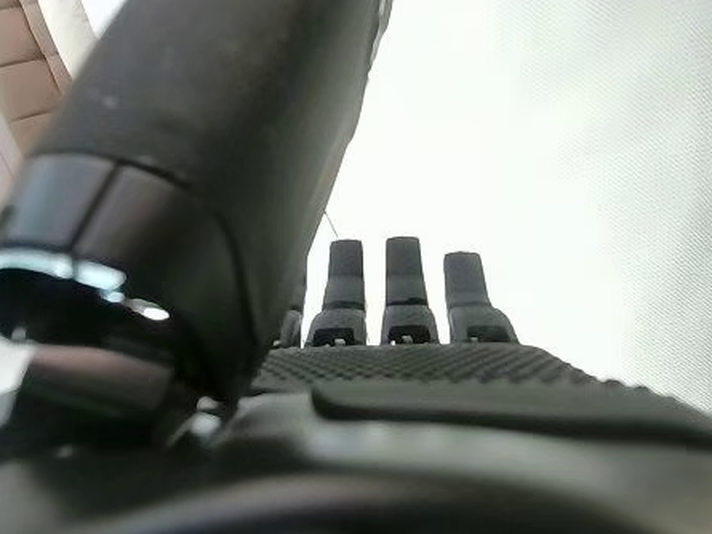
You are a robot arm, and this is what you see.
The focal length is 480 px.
* **closer to viewer point <565, 239> vs point <578, 58>:** Point <578, 58>
* **point <576, 183> z-depth:** 37 cm
* **point <588, 247> depth (from camera):** 39 cm
* **point <493, 154> z-depth:** 39 cm
* **lens-to-point <517, 155> distance:** 38 cm
* **lens-to-point <536, 93> distance:** 36 cm
* **straight-line distance point <517, 155> to point <536, 93>:** 5 cm
